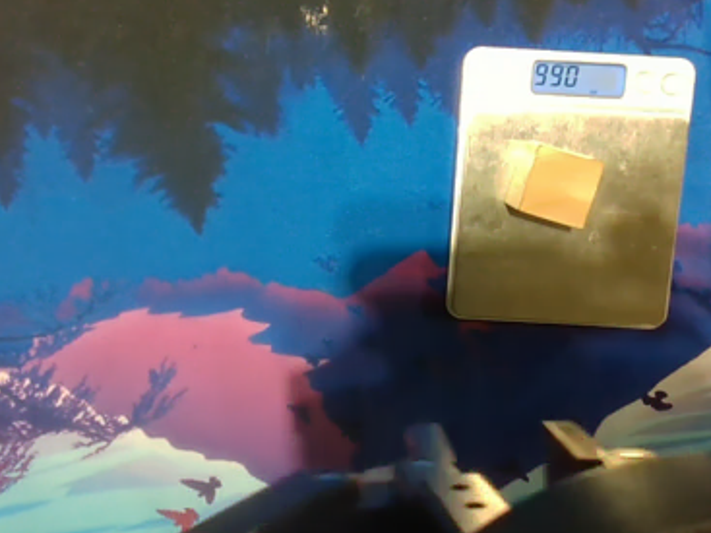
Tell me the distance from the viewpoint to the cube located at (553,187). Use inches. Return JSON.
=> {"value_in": 14.6}
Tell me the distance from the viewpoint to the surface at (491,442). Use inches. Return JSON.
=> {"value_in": 17.3}
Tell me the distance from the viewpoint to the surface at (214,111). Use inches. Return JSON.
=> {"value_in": 16.1}
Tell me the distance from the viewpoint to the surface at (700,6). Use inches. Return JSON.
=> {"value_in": 15.9}
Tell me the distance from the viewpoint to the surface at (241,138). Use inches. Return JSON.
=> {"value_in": 16.2}
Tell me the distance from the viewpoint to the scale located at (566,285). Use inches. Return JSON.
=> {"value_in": 16.4}
